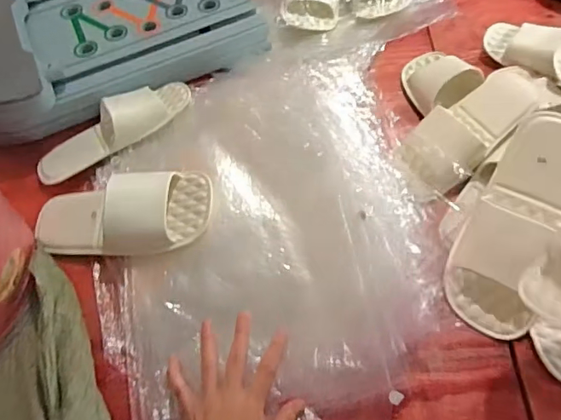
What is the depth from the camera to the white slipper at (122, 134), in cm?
75.4
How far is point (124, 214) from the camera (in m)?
0.613
